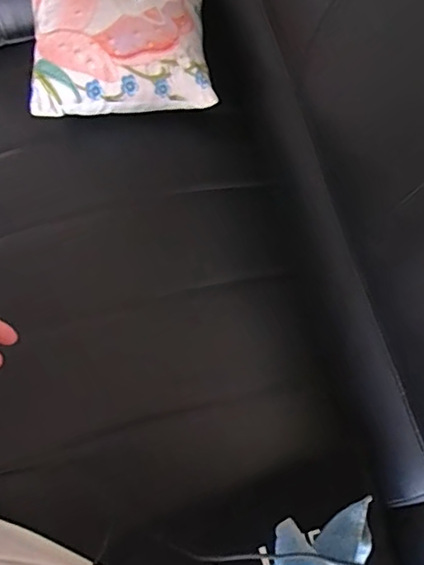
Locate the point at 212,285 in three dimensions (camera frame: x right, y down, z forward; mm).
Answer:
(9, 9, 934)

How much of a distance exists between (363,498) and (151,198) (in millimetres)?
683

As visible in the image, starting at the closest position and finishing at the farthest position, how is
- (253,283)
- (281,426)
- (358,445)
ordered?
1. (358,445)
2. (281,426)
3. (253,283)

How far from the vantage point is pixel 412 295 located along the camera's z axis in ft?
2.061

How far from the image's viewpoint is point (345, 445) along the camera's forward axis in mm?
748

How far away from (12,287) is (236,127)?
56.7 cm

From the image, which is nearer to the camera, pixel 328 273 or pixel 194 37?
pixel 328 273

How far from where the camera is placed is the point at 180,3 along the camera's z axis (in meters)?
1.053

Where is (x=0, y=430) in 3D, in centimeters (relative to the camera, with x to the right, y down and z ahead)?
(-32.9, 24.2, 88.9)

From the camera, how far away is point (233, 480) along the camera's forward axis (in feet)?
2.577

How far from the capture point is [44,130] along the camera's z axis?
1.093 m

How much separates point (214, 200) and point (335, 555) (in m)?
0.695

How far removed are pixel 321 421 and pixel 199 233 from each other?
0.510 metres

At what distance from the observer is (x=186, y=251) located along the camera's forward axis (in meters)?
1.170

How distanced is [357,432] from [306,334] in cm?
18.7

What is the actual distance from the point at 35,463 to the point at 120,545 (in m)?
0.198

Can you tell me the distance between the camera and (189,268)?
3.924 ft

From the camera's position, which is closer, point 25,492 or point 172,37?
point 25,492

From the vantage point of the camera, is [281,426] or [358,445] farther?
[281,426]

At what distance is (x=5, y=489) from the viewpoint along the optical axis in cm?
84.3

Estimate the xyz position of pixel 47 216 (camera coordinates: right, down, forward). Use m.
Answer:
(-0.303, -0.122, 1.061)

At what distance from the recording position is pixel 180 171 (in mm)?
1055

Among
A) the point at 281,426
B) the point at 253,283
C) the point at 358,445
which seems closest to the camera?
the point at 358,445
